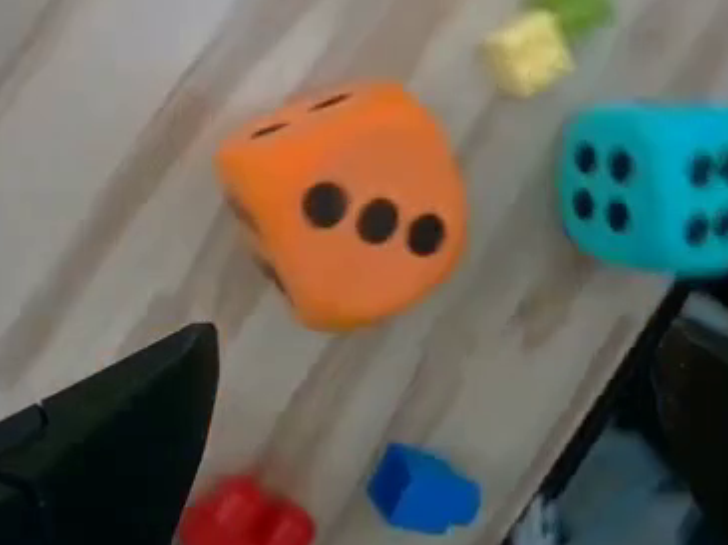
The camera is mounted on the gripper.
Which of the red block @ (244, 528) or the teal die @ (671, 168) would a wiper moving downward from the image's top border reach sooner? the teal die
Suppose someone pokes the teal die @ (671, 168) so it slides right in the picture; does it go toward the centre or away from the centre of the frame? away from the centre
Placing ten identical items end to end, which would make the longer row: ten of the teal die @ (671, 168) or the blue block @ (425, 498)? the teal die
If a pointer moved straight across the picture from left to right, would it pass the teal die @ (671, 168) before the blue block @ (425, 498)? no
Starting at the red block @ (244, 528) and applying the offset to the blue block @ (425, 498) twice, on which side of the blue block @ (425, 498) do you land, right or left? right
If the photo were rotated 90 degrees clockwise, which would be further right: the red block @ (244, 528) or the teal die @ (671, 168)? the teal die
